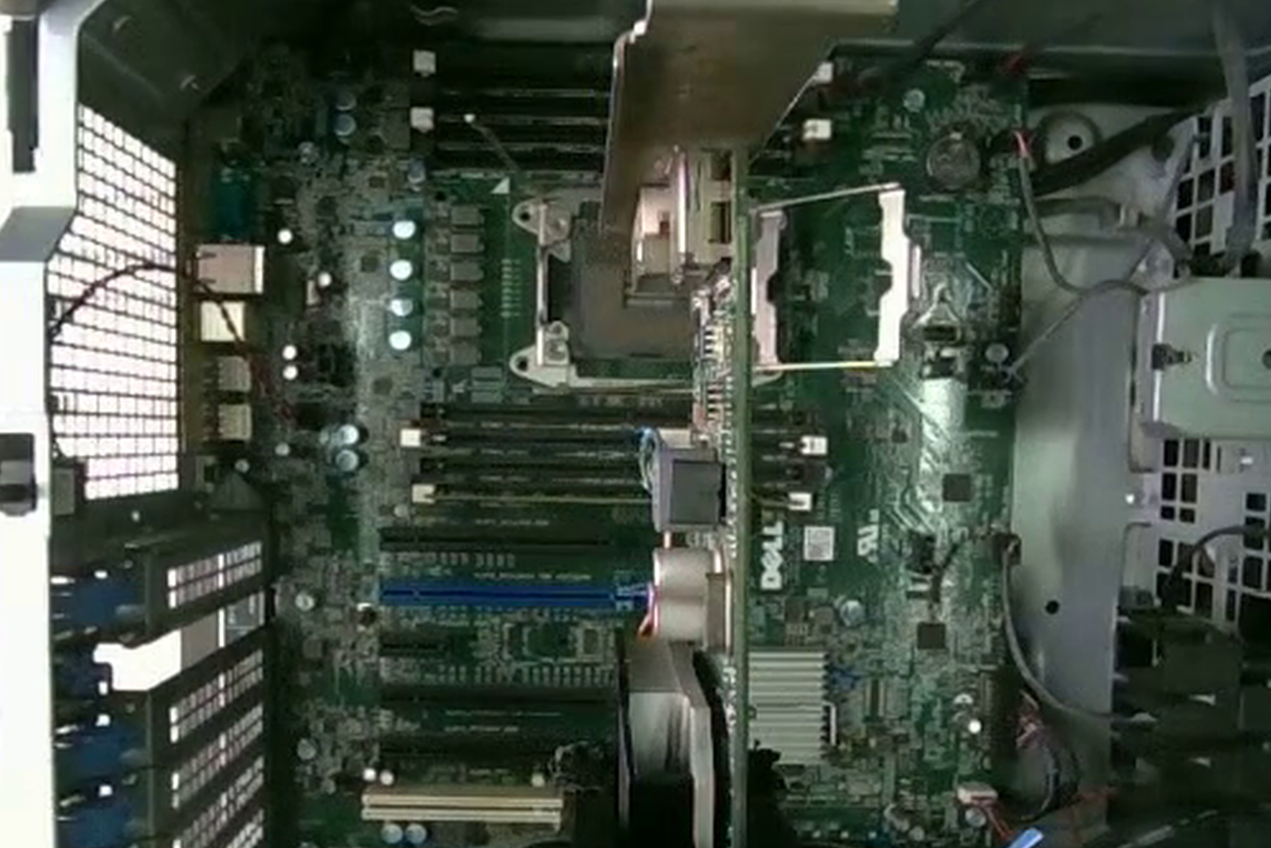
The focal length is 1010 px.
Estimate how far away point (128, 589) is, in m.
0.277
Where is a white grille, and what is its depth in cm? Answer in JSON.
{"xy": [113, 355], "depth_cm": 29.9}
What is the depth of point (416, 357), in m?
0.383
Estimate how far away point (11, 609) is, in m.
0.238
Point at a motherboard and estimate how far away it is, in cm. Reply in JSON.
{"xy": [475, 401], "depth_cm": 38.5}
